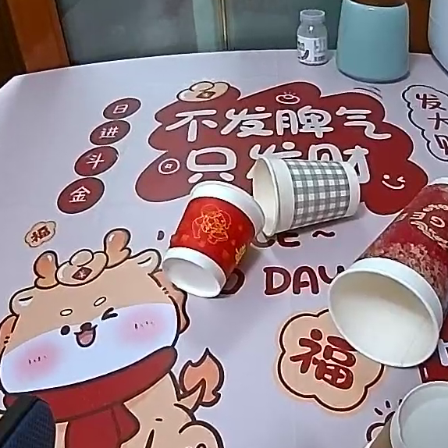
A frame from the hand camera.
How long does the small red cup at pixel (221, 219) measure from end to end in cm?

roughly 9.7 centimetres

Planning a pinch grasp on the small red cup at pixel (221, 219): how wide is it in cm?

roughly 5.9 centimetres

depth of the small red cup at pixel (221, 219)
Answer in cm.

roughly 38.7 centimetres

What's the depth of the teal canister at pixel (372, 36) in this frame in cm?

roughly 62.5 centimetres

